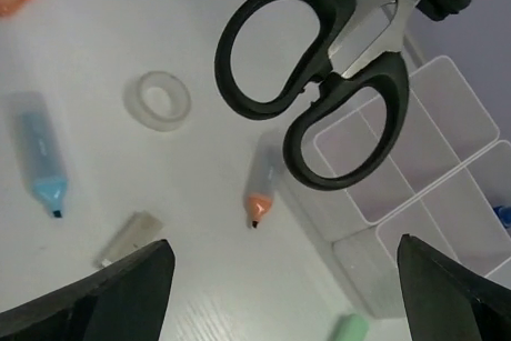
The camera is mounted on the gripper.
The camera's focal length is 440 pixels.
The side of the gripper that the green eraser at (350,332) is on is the right.
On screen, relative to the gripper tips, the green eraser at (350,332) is lower.
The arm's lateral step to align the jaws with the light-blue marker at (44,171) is 18 cm left.
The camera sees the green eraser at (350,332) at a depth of 40 cm.
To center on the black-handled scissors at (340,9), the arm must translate right.
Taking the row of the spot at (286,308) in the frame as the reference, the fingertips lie above it.
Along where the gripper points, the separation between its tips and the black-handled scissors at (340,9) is 4 cm.
